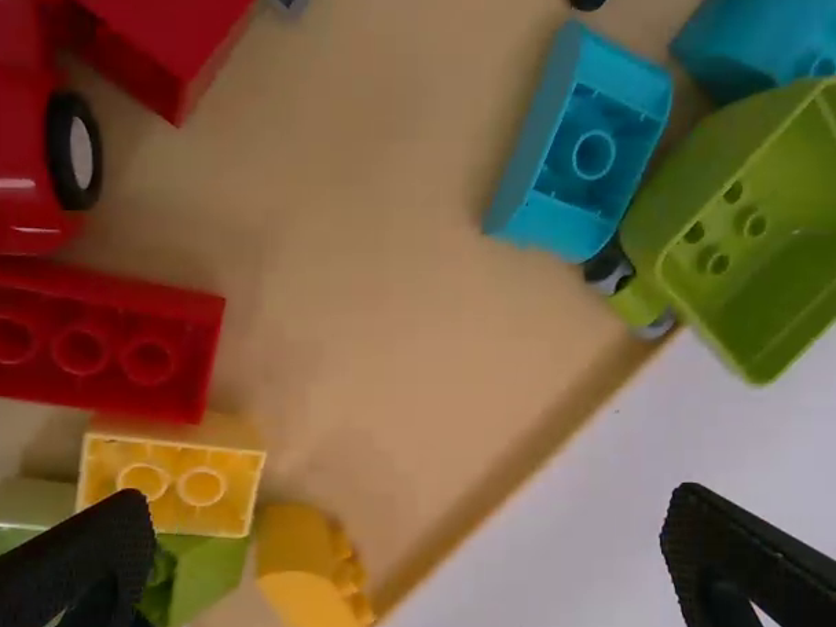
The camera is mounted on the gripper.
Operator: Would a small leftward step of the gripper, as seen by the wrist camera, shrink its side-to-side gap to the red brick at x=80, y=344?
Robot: yes
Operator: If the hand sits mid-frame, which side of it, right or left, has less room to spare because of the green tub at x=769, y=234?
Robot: right
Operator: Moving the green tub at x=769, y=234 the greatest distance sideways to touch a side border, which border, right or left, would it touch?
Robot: left
